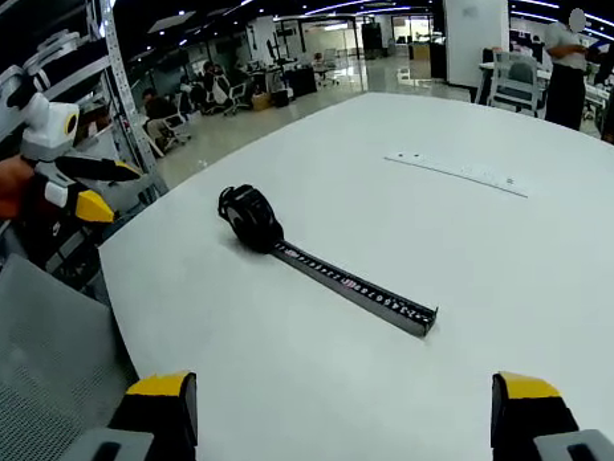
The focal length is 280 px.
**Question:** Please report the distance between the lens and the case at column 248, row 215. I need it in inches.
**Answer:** 14.7 inches

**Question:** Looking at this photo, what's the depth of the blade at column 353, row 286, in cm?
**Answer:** 30.1 centimeters

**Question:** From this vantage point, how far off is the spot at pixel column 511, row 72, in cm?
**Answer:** 187.4 centimeters

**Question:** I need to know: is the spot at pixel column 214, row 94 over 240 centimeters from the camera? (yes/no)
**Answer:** Yes

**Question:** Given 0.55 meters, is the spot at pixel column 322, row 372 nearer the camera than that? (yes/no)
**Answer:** Yes

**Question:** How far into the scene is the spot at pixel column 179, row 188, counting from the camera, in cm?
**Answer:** 68.1 centimeters

